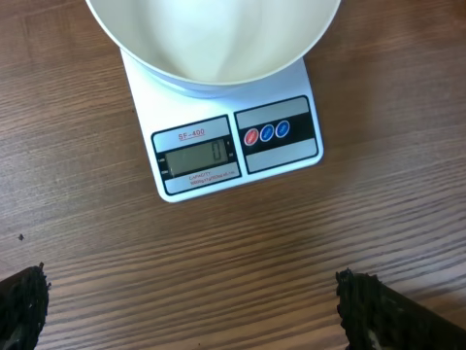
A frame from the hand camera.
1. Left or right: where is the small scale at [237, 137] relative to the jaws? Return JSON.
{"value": "right"}
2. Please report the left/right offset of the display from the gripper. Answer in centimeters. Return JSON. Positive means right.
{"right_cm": -0.7}
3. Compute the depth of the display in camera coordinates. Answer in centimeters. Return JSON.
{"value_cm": 27.0}
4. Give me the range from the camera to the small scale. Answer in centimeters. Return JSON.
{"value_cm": 27.2}
